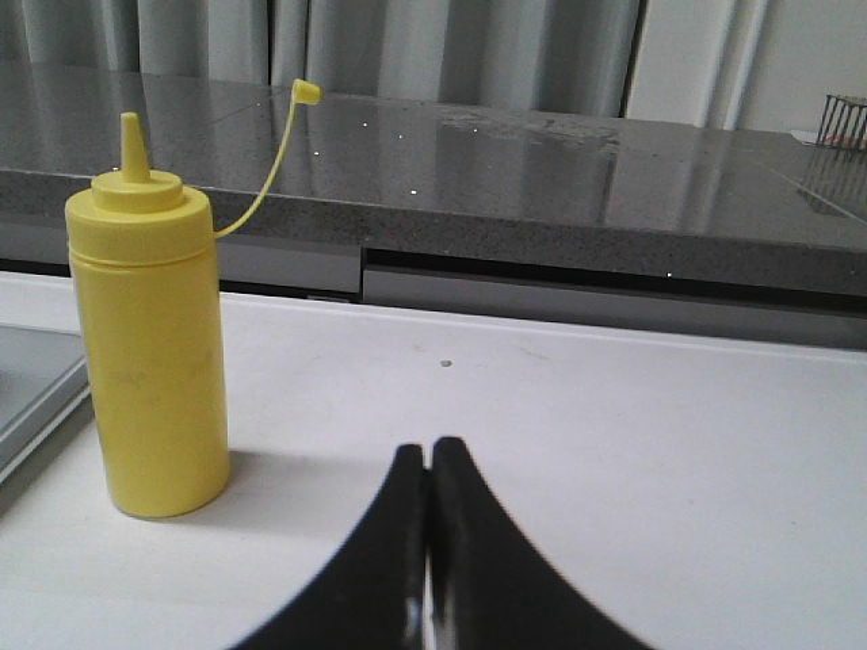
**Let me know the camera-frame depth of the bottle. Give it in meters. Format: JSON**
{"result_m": 0.285}

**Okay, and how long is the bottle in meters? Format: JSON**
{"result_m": 0.198}

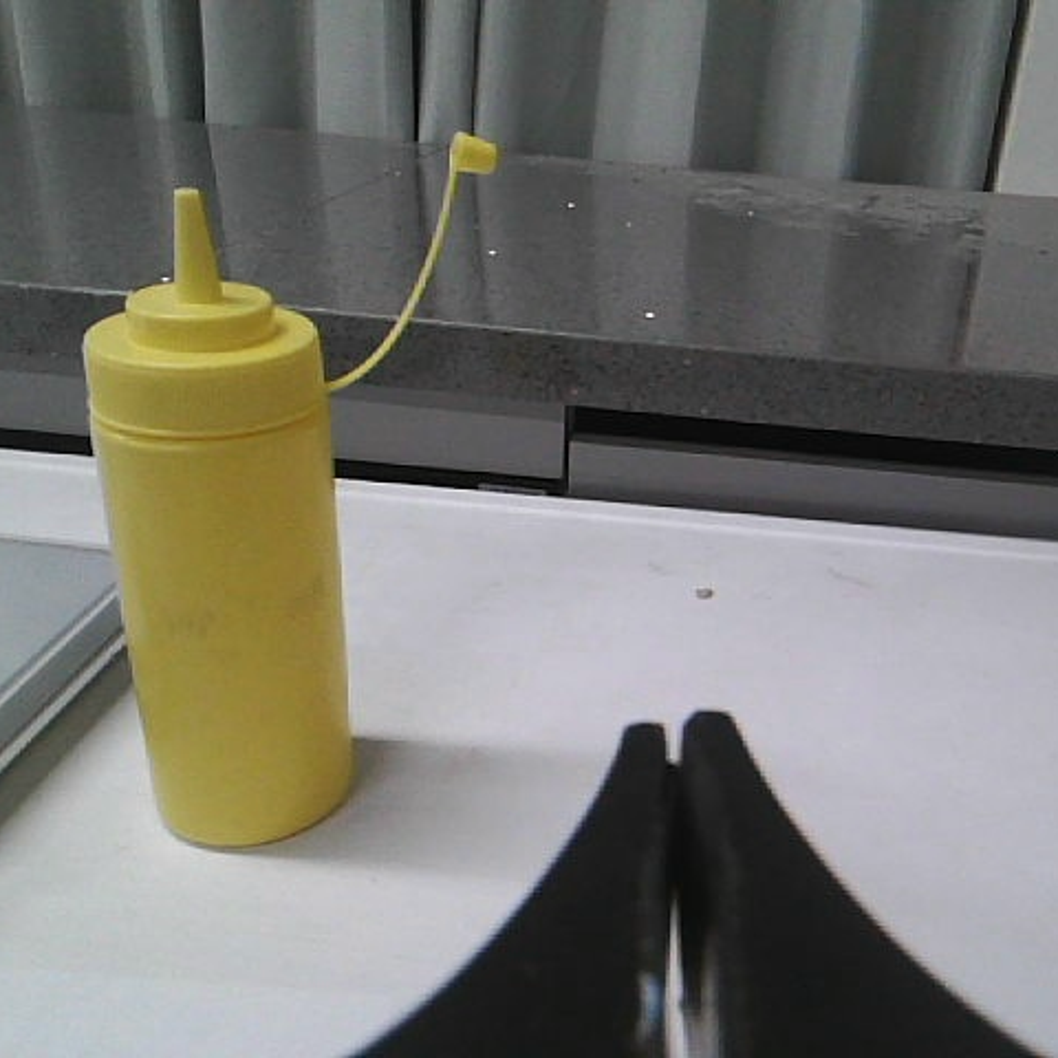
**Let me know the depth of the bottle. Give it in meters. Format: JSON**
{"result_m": 0.284}

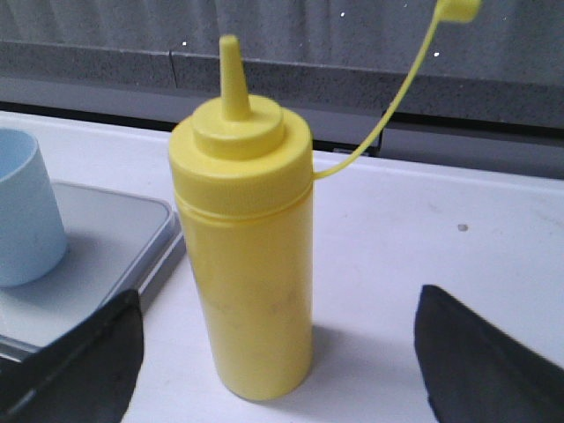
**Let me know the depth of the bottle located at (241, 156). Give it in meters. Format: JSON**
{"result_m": 0.168}

